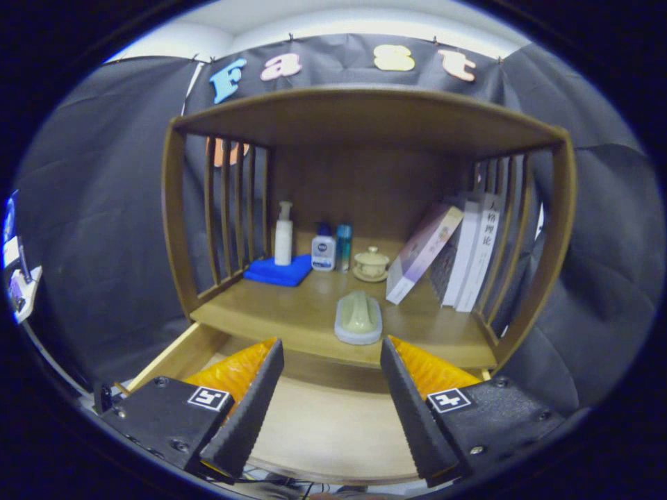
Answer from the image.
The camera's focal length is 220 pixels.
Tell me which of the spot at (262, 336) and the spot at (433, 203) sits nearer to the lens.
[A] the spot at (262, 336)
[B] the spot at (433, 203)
A
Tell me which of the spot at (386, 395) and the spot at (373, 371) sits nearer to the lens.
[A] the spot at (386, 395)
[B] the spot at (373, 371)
A
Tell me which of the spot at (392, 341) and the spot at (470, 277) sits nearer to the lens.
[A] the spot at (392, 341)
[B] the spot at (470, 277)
A
